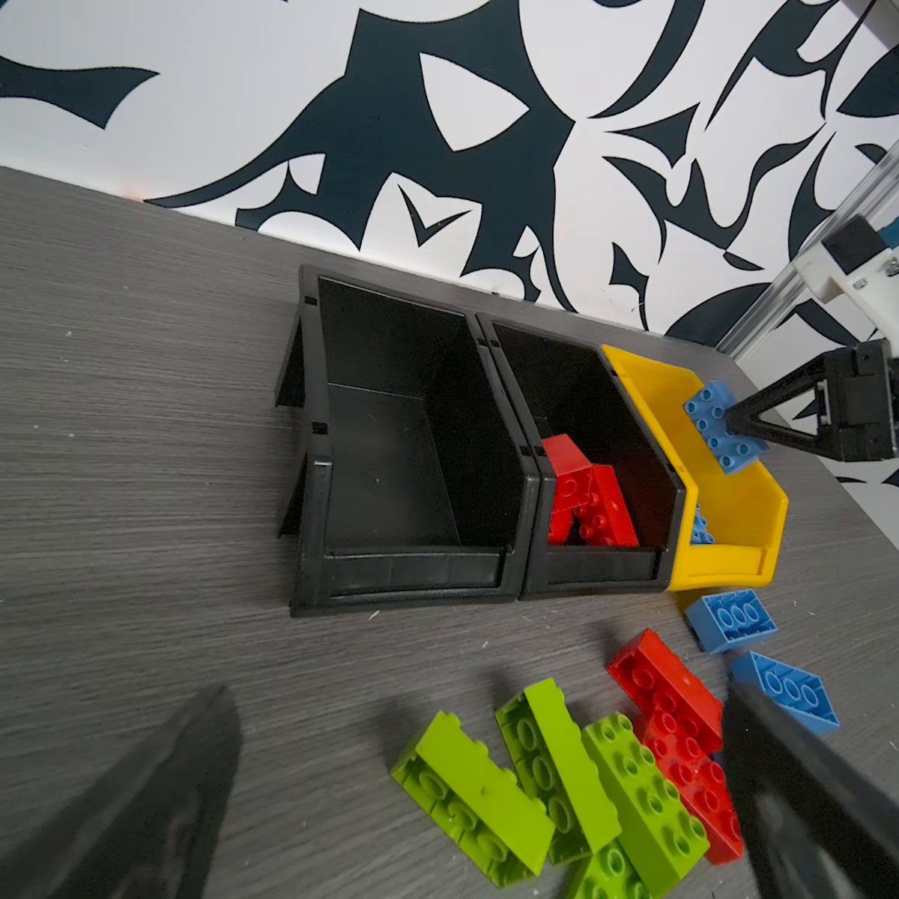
To get to the blue studded rectangular plastic brick at column 797, row 691 in this view, which way must the black bin at column 418, row 479 slide, left or right?
right
Which side should the bright yellow plastic bin at column 742, row 500 be moved toward, right or left in this photo, to come in line with the gripper?
left
Considering only the image's vertical axis, to reach the blue studded rectangular plastic brick at column 797, row 691, which way does the black bin at column 418, row 479 need to move?
down
For the blue studded rectangular plastic brick at column 797, row 691 to reach the bright yellow plastic bin at column 742, row 500, which vertical direction in the image does it need to move?
up
